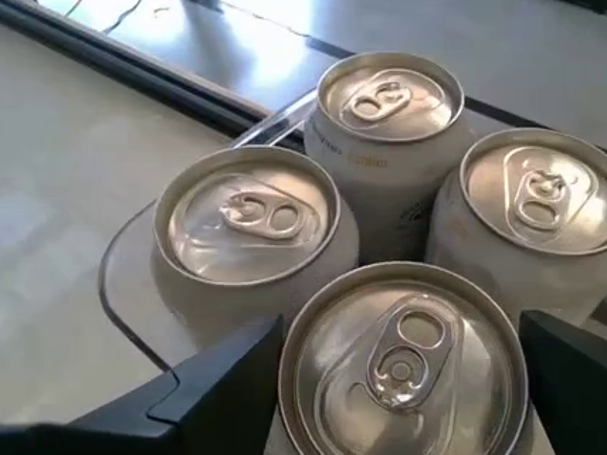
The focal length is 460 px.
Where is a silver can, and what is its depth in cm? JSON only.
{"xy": [403, 373], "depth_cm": 9.1}
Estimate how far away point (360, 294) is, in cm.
10.4
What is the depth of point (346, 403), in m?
0.091
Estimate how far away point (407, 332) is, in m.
0.096
